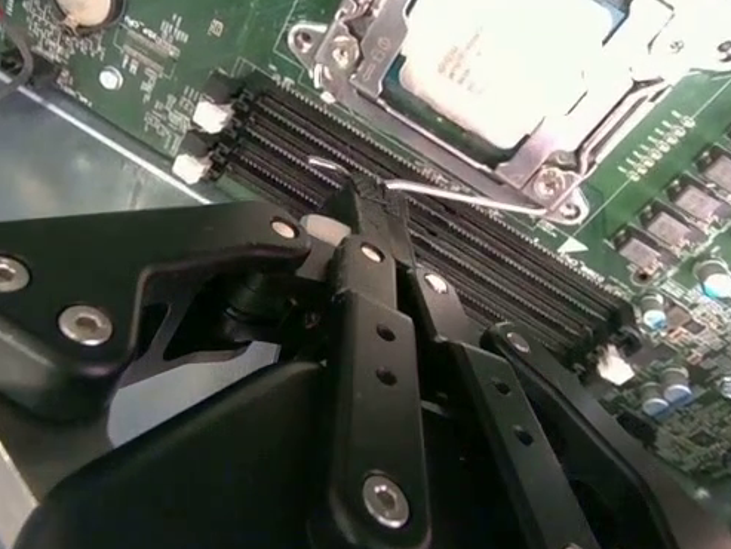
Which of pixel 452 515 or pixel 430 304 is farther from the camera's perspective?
pixel 430 304

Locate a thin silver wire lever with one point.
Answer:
(478, 199)

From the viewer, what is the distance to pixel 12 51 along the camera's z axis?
0.18 meters

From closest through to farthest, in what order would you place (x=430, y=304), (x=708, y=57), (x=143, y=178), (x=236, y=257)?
(x=236, y=257), (x=430, y=304), (x=708, y=57), (x=143, y=178)

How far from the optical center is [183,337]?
0.332 ft

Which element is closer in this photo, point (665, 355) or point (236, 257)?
point (236, 257)

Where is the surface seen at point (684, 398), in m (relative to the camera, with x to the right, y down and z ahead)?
(0.109, 0.042, 0.210)

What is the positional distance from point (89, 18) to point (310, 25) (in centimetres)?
7.0

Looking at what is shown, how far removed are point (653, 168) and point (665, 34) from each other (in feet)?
0.12

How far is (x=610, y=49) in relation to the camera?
146 mm

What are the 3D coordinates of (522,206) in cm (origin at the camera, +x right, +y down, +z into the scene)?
(4.7, -2.1, 18.0)

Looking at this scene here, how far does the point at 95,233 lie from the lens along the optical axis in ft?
0.27

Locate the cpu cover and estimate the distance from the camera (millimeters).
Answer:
(375, 0), 151 millimeters

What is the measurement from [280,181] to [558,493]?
0.458 ft

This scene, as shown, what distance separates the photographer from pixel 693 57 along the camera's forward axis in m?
0.15

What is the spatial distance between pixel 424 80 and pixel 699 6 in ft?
0.22

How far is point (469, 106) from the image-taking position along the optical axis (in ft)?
0.53

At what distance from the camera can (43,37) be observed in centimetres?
18.4

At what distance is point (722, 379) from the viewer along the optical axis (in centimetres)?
20.2
